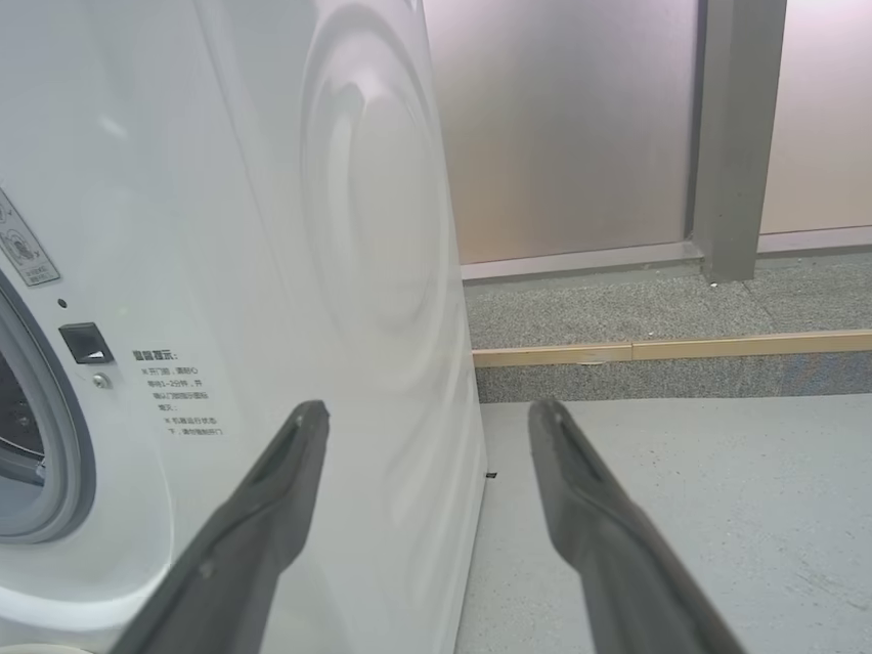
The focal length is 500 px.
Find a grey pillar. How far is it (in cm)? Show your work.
Pixel: (739, 187)
Edges: (697, 125), (772, 129)
Span in pixels = sqrt((772 - 697)**2 + (129 - 125)**2) = 75 px
True span ~ 12.8 cm
Depth = focal length * true span / span in pixels = 500 * 12.8 / 75 = 85.3 cm
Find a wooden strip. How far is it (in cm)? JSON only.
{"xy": [639, 351], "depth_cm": 88.3}
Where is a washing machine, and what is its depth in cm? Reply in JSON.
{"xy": [116, 226], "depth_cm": 19.8}
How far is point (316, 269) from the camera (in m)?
0.287
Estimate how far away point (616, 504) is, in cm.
8.1
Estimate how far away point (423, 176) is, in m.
0.494
